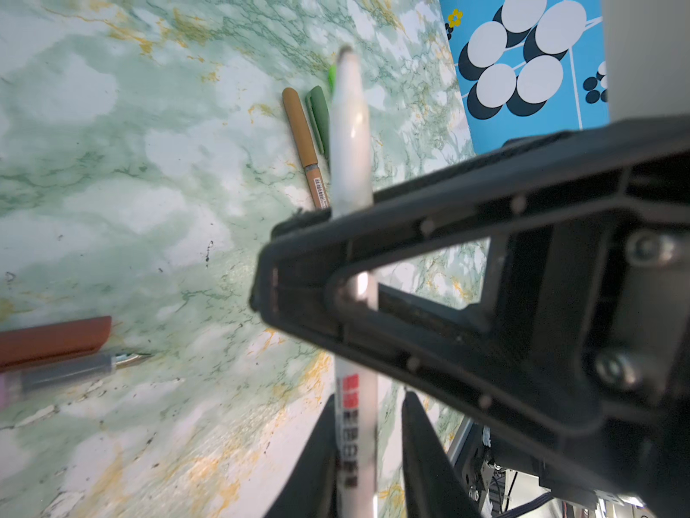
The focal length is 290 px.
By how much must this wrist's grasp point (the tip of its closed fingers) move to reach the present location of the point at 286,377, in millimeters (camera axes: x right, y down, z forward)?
(-47, 30, 111)

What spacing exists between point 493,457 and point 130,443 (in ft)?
1.37

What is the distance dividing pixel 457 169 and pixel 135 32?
0.20m

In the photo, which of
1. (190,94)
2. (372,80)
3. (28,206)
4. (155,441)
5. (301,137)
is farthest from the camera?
(372,80)

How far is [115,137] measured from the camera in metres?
0.16

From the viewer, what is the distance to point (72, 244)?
0.14 m

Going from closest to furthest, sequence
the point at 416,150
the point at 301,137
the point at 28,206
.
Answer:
the point at 28,206
the point at 301,137
the point at 416,150

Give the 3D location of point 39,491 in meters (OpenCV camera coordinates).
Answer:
(-0.116, 0.083, 0.131)

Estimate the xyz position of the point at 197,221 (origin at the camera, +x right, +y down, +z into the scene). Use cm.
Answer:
(-8.6, -2.2, 17.9)

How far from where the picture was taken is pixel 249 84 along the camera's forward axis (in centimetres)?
21.2

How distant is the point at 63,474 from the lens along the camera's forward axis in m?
0.14

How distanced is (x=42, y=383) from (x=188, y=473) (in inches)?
3.07

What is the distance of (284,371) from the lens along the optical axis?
0.682 ft

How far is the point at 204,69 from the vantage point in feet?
0.62

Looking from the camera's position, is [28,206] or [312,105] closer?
[28,206]

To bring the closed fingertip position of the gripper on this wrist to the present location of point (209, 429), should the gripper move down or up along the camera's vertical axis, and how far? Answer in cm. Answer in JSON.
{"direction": "down", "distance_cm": 4.2}

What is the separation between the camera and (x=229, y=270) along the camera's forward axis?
18.9 cm

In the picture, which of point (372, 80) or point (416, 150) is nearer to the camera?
point (372, 80)

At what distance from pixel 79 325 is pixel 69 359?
13 mm

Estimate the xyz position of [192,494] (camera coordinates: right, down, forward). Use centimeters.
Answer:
(-7.7, 11.2, 16.4)

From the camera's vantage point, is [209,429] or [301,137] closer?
[209,429]

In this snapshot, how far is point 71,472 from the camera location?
137mm

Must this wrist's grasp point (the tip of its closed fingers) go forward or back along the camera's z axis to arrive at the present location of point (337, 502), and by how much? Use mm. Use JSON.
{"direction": "back", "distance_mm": 24}

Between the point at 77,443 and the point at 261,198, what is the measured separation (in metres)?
0.14

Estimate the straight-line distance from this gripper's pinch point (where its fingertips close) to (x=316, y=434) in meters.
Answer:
0.03

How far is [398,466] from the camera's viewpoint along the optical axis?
27.9cm
